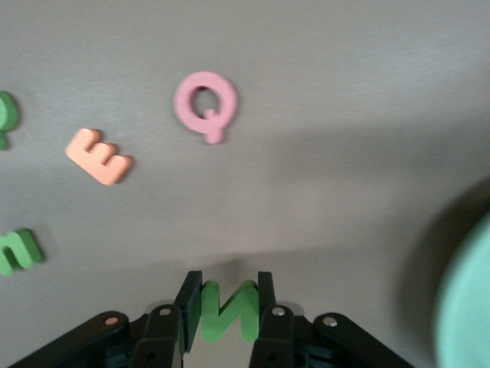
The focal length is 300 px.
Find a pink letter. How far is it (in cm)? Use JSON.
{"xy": [215, 122], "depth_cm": 16.4}
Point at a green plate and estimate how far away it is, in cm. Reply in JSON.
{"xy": [470, 298], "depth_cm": 18.2}
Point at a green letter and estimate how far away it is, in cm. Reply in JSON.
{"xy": [242, 304], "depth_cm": 14.7}
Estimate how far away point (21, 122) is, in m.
0.174
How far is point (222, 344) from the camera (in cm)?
19.7
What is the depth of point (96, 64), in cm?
16.7
